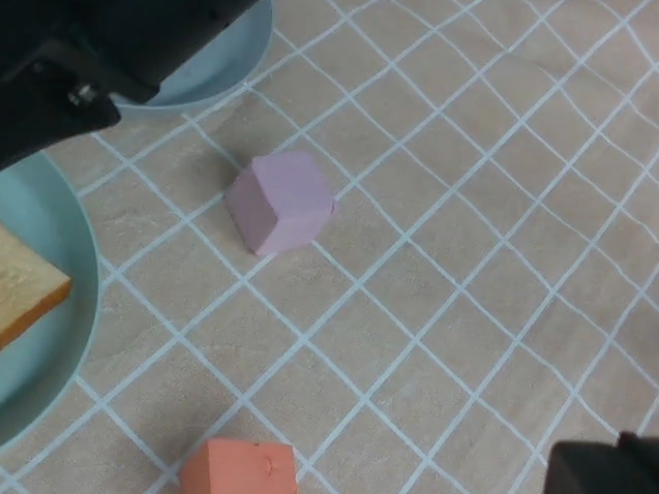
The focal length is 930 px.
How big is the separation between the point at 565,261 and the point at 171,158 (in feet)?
0.766

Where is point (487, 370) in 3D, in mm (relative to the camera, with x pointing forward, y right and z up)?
(474, 79, -62)

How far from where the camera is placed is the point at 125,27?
28.5 cm

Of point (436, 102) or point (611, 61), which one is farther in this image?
point (611, 61)

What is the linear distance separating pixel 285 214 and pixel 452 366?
0.116 metres

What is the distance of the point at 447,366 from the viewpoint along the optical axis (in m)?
0.464

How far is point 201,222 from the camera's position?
0.444 meters

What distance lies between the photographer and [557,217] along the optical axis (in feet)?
1.837

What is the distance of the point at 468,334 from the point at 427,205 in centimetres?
7.9

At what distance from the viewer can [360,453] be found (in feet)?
1.362

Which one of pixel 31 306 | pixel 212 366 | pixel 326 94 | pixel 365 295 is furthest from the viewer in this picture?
pixel 326 94

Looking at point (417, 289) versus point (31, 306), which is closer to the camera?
point (31, 306)

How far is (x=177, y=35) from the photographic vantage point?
293 mm

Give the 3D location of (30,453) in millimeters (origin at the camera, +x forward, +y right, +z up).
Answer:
(349, -115, -79)

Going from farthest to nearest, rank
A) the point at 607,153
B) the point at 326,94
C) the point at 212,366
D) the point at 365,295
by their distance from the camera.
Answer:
the point at 607,153 > the point at 326,94 > the point at 365,295 > the point at 212,366

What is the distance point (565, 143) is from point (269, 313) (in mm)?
261

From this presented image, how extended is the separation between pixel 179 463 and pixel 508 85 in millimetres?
347

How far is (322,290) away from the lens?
45.5 centimetres

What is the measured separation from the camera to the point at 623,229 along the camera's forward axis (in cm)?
58.0

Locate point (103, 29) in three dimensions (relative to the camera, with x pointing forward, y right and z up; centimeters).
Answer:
(28.4, -6.9, 6.7)

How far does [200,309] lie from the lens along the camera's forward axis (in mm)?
417

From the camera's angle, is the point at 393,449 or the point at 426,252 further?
the point at 426,252

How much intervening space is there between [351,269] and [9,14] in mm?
236
